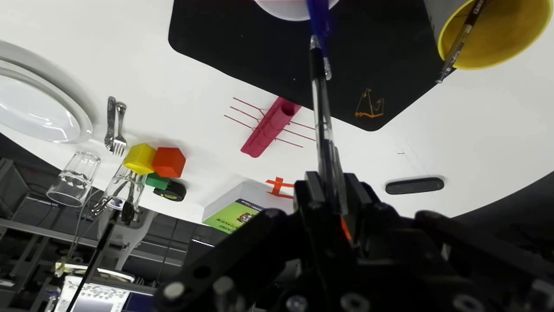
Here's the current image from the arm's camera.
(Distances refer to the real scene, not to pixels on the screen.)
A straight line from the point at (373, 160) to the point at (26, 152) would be 111 inches long.
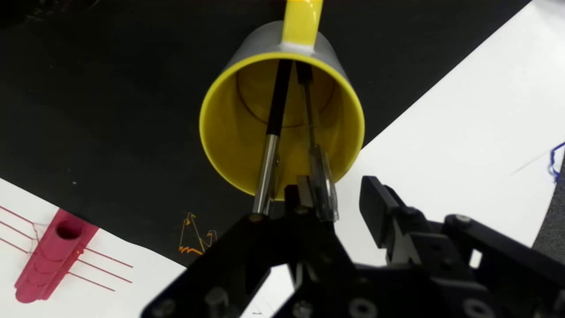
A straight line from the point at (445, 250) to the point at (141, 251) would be 14 inches long.
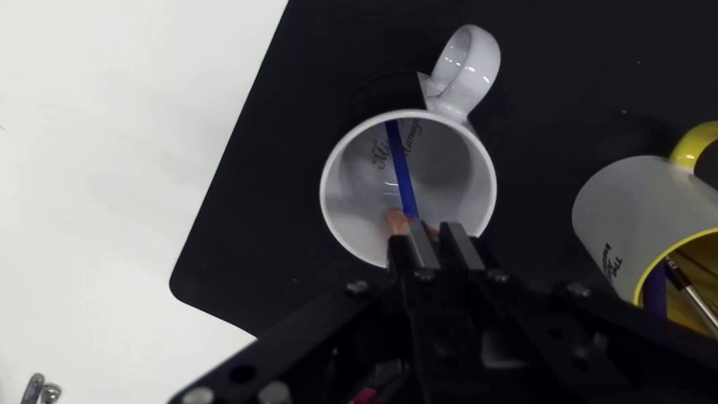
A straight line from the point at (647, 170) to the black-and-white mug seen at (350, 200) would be 8 inches long.
